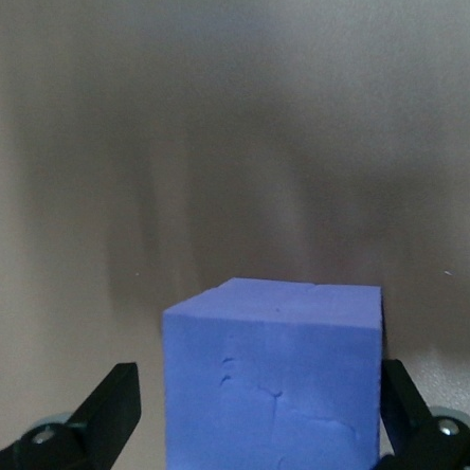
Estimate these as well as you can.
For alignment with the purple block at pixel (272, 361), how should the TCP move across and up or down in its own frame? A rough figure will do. right: 6 mm, up: 29 mm
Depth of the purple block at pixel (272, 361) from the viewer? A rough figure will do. roughly 107 mm
